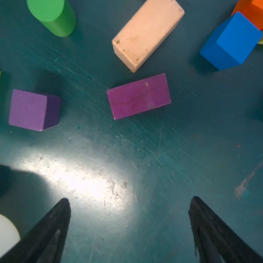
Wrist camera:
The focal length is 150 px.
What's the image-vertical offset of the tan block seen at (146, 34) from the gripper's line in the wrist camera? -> 0.096 m up relative to the gripper axis.
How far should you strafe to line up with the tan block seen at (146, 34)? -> Looks like 0.016 m right.
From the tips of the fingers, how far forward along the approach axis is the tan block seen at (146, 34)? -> 0.079 m ahead.
